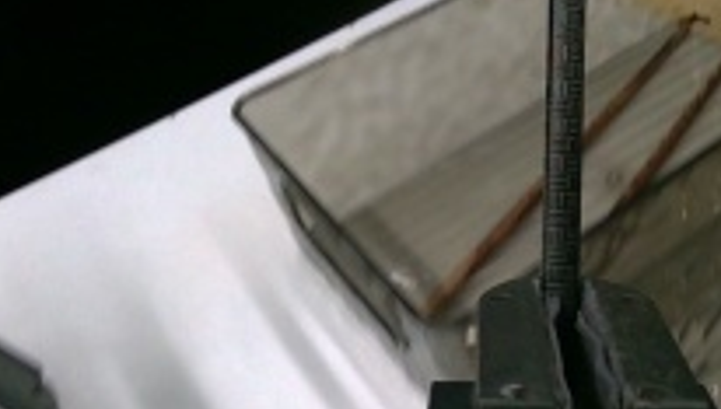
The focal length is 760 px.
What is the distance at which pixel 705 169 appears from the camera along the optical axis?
0.228 meters

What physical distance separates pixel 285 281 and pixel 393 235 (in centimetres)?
5.2

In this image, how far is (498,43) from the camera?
0.364 metres

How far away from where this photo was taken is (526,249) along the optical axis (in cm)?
31.7

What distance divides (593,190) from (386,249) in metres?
0.096

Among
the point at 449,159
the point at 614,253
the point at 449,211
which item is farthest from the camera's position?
the point at 449,159

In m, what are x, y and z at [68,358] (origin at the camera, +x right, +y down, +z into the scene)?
(-0.126, 0.069, 0.352)

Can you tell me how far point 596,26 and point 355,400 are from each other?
0.230 meters

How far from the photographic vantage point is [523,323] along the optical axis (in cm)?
8.8

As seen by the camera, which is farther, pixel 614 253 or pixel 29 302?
pixel 29 302

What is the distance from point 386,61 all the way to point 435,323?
164mm

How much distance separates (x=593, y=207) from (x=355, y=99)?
11.4cm

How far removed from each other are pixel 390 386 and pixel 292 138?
11.5cm

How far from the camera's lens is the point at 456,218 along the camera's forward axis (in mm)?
344

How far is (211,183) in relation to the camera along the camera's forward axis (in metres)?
0.421

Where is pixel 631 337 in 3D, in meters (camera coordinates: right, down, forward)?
(0.030, 0.015, 0.081)

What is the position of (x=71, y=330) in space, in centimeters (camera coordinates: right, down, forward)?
(-12.9, 5.8, 36.5)

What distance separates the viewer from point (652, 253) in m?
0.233

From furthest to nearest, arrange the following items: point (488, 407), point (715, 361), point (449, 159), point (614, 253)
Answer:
point (449, 159) → point (715, 361) → point (614, 253) → point (488, 407)

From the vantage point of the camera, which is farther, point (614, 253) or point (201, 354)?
point (201, 354)

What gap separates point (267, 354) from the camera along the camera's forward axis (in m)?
0.320

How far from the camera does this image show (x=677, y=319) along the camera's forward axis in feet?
0.722

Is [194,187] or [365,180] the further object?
[194,187]
